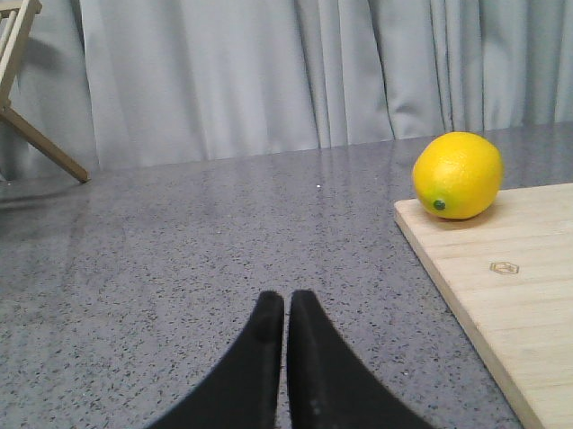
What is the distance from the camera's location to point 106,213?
1.784 feet

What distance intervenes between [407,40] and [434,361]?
55.1 cm

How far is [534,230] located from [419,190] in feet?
0.290

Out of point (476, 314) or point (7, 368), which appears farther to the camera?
point (7, 368)

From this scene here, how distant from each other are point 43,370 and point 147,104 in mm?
506

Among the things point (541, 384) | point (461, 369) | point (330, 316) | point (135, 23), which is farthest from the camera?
point (135, 23)

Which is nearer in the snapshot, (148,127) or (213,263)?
(213,263)

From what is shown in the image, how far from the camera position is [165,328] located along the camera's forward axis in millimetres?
307

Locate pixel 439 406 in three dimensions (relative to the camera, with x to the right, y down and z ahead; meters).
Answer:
(0.074, 0.093, 0.221)

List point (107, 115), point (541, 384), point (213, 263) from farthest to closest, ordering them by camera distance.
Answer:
point (107, 115) > point (213, 263) > point (541, 384)

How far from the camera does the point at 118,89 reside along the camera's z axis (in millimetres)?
688

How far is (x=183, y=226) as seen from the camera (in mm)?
478

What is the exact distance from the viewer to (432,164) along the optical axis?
13.61 inches

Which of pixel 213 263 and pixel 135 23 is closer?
pixel 213 263

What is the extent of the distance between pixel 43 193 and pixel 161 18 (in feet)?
1.029

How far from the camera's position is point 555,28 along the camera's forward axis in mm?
669

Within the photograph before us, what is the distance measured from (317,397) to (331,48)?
2.185 ft

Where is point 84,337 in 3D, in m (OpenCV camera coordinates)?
(-0.137, 0.083, 0.307)

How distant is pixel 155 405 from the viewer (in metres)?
0.243

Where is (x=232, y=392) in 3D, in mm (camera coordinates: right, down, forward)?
(-8, 28, 71)

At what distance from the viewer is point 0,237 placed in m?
0.508

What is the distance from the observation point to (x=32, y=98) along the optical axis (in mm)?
699

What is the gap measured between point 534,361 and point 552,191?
0.243m
